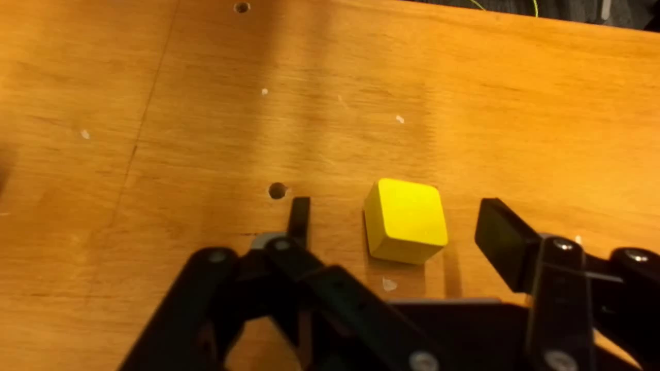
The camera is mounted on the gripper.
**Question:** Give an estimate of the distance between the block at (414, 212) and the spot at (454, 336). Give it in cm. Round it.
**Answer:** 11cm

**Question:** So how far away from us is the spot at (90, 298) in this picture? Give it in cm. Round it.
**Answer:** 19cm

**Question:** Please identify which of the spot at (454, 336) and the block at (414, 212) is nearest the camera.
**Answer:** The spot at (454, 336)

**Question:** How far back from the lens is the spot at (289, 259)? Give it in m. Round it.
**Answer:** 0.11m

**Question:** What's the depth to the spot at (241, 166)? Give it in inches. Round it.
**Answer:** 9in

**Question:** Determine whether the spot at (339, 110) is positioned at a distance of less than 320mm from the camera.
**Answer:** Yes

